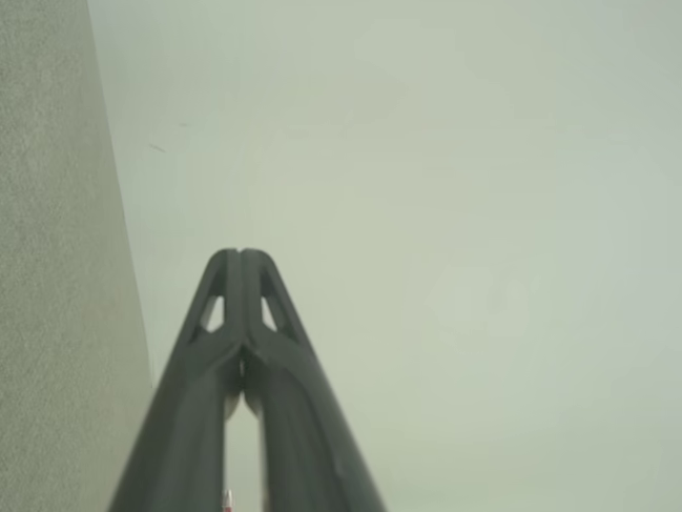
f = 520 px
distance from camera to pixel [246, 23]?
0.494 m

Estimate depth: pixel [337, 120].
0.549 m

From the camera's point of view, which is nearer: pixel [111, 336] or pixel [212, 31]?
pixel [111, 336]

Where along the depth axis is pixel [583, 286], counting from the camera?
0.687 m

